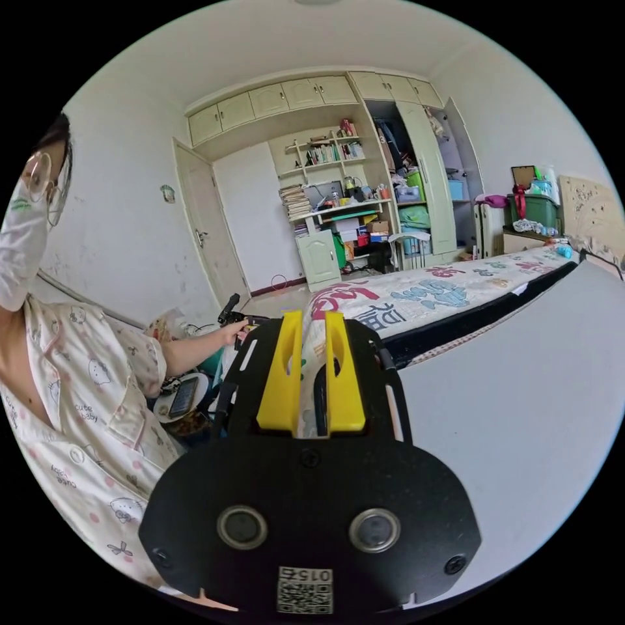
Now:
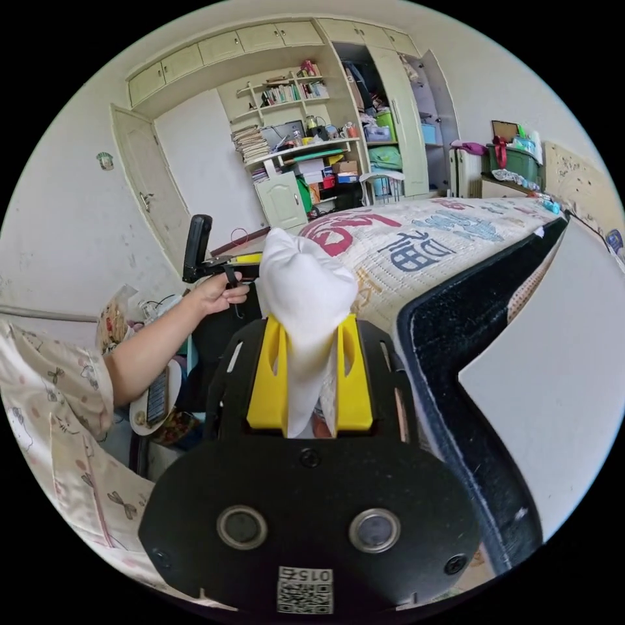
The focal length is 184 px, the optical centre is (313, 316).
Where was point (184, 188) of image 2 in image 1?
[235, 231]
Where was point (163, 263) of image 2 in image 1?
[208, 295]
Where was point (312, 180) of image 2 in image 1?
[347, 237]
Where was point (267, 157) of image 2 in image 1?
[308, 215]
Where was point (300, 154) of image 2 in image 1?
[337, 214]
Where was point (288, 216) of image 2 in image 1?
[323, 270]
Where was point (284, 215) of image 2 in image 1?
[319, 269]
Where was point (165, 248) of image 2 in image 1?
[212, 283]
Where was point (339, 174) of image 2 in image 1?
[372, 233]
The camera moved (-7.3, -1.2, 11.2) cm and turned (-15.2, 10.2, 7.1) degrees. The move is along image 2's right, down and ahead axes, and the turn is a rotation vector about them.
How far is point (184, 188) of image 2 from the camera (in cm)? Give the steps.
Match in image 1: (235, 231)
Lens distortion: too large to triangulate
Depth by eye ≈ 153.0 cm
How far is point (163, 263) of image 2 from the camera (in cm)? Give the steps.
Match in image 1: (208, 295)
Lens distortion: too large to triangulate
Depth by eye ≈ 117.6 cm
